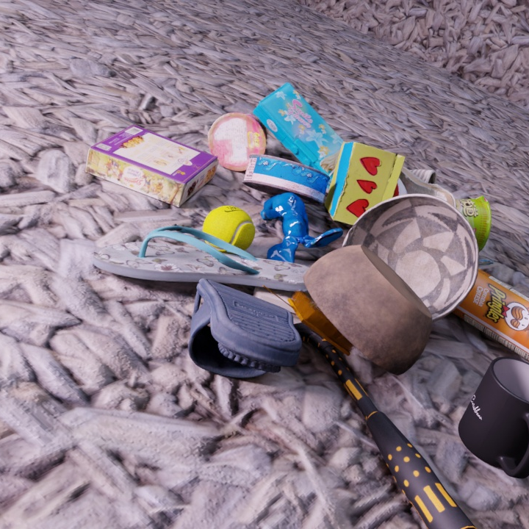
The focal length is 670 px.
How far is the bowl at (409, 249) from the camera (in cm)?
89.7
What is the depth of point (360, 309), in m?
0.732
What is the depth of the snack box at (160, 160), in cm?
100.9
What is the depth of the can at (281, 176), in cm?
104.6
